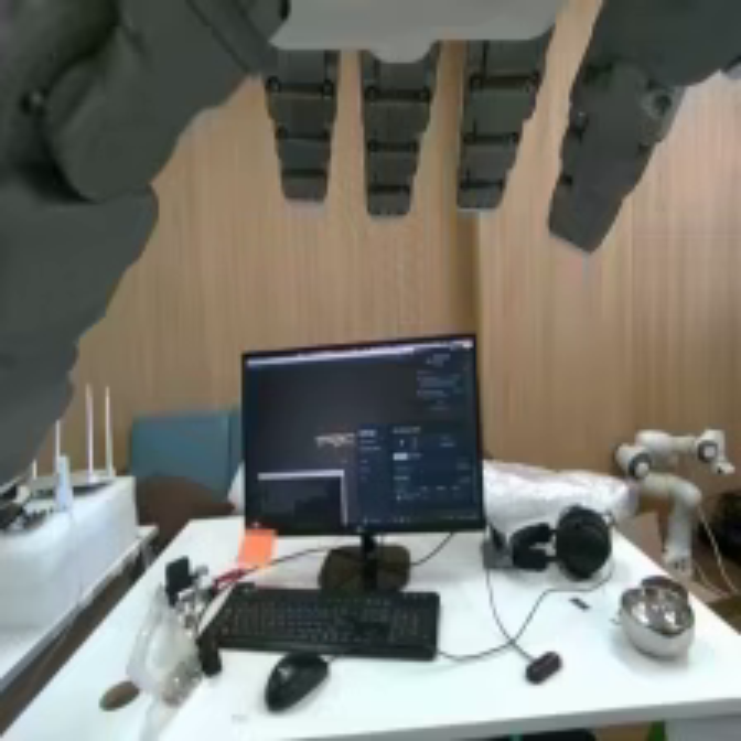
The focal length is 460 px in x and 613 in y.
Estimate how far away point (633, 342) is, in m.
2.673
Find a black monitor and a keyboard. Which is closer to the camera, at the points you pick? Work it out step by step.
Black monitor: pixel (365, 441), depth ≈ 102.3 cm
Keyboard: pixel (286, 620), depth ≈ 87.7 cm
Compare the depths: 87.7 < 102.3
Closer: keyboard
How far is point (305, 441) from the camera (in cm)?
103.7
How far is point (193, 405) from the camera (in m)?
2.742
